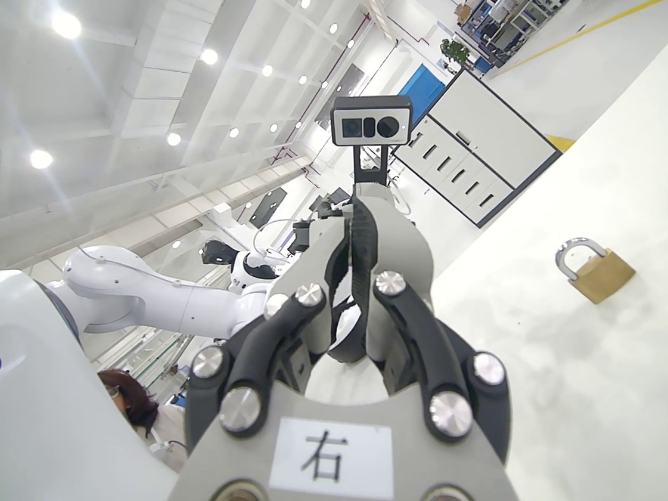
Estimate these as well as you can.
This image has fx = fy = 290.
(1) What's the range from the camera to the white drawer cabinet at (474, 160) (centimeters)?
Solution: 196.4 centimeters
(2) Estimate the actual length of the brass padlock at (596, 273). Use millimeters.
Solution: 61 millimeters
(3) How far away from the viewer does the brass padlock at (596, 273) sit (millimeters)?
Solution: 237 millimeters
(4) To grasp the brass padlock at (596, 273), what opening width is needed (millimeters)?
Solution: 43 millimeters
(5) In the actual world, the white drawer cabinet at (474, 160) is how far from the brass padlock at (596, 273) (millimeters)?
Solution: 1934 millimeters
